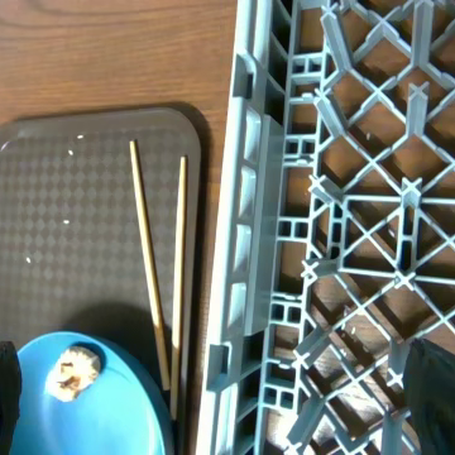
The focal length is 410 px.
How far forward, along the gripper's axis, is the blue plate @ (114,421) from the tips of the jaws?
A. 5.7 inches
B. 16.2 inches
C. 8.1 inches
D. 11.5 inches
C

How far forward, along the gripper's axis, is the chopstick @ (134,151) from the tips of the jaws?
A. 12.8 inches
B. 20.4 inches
A

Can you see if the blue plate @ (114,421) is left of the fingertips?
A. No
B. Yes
B

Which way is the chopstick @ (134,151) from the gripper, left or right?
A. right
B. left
B

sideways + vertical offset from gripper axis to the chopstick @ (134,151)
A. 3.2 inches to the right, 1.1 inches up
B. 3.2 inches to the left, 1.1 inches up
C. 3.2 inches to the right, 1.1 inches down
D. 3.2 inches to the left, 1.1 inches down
D

